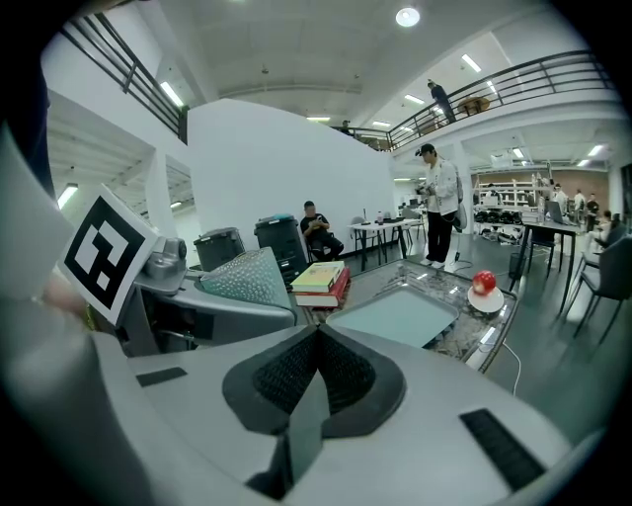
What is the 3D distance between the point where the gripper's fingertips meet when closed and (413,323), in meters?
0.394

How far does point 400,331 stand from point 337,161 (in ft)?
10.138

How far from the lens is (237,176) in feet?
7.191

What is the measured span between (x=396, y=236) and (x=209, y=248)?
359.2 centimetres

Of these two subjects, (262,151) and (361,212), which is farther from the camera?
(361,212)

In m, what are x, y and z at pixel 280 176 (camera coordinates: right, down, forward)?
(-0.628, -1.336, 2.399)

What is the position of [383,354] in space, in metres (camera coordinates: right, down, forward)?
(0.033, 0.050, 0.061)

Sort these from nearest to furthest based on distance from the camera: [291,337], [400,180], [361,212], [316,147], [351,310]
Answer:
1. [291,337]
2. [351,310]
3. [316,147]
4. [361,212]
5. [400,180]

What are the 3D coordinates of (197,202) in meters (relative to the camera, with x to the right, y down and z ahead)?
(-2.062, -0.874, 2.087)

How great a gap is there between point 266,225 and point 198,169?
70.79 inches

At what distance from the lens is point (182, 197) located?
10.985 ft

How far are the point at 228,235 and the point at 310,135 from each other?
2350mm

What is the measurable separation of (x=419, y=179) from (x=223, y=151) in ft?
18.923

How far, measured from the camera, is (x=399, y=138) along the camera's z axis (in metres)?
4.145

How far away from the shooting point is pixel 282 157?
2348 mm

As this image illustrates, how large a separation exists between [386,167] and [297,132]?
2203 millimetres

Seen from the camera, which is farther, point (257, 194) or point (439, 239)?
point (257, 194)

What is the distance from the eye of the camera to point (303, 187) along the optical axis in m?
2.548

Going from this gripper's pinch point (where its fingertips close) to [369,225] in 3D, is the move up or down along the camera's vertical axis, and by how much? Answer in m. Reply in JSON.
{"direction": "up", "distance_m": 0.385}

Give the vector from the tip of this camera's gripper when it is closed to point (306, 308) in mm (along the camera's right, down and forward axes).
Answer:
(-32, 159, 436)

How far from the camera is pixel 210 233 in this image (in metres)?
1.683

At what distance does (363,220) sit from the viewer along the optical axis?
304.1 centimetres

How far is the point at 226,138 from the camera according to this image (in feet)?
6.589

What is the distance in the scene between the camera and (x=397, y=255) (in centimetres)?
269.0

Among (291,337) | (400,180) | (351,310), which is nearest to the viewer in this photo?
(291,337)

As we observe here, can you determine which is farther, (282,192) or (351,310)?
(282,192)

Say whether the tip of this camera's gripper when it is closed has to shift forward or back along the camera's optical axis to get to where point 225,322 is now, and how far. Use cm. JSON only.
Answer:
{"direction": "back", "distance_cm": 2.3}
